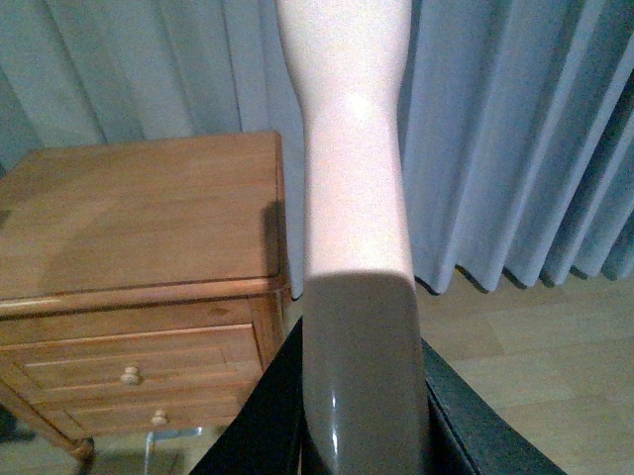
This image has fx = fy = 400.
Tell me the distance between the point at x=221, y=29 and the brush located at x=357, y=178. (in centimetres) 70.9 cm
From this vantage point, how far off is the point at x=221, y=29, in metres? 0.674 m
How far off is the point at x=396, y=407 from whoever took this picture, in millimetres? 68 mm
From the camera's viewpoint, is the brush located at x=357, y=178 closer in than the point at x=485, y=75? yes
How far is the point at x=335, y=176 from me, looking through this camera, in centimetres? 8.6 cm
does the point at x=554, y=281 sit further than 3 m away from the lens no
